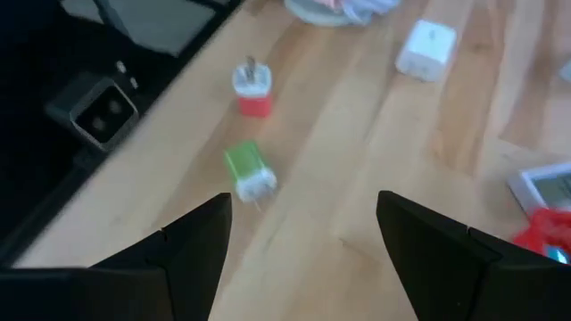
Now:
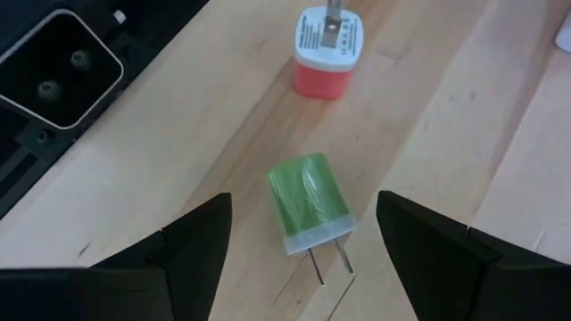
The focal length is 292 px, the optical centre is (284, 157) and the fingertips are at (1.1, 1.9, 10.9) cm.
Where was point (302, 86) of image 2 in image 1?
[243, 110]
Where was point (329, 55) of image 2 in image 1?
[253, 89]
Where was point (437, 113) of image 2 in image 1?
[328, 117]
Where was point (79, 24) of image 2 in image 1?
[117, 90]
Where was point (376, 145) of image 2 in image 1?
[293, 139]
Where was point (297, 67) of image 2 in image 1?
[238, 98]
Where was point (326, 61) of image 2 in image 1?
[252, 92]
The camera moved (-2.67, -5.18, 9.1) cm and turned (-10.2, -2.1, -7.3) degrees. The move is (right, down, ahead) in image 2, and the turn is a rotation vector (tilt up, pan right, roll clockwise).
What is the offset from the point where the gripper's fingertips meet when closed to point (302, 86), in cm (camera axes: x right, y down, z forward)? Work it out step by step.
Same point in image 1: (243, 110)
Lens distortion: small
Without the rotation = (243, 110) rotated by (10.2, 2.1, 7.3) degrees = (262, 50)
Shift in x = 262 - 302 = -40 px
Pixels from centre = 262 - 284 = -22 px
Depth = (focal length · move right - pixels from centre · move ahead) / shift = (292 · (-2.67) - (-22) · 9.1) / (-40) = (-779.64 - (-200.2)) / (-40) = -579.44 / (-40) = 14.5 cm
Right of the camera = (x - centre x) · depth / focal length = (302 - 284) · 14.5 / 292 = 0.9 cm
Down from the camera = (y - centre y) · depth / focal length = (86 - 157) · 14.5 / 292 = -3.5 cm
Offset = (right, down, depth) - fingertips = (0.9, -3.5, 14.5) - (1.1, 1.9, 10.9) = (-0.2, -5.4, 3.6) cm
Between the fingers? no
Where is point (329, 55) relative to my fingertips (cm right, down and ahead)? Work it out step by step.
Same point in image 1: (253, 89)
Lens distortion: small
Without the rotation = (253, 89) rotated by (10.2, 2.1, 7.3) degrees = (275, 29)
Shift in x = 275 - 329 = -54 px
Pixels from centre = 275 - 284 = -9 px
Depth = (focal length · move right - pixels from centre · move ahead) / shift = (292 · (-2.67) - (-9) · 9.1) / (-54) = (-779.64 - (-81.9)) / (-54) = -697.74 / (-54) = 12.9 cm
Right of the camera = (x - centre x) · depth / focal length = (329 - 284) · 12.9 / 292 = 2.0 cm
Down from the camera = (y - centre y) · depth / focal length = (55 - 157) · 12.9 / 292 = -4.5 cm
Offset = (right, down, depth) - fingertips = (2.0, -4.5, 12.9) - (1.1, 1.9, 10.9) = (0.9, -6.4, 2.0) cm
Between the fingers? no
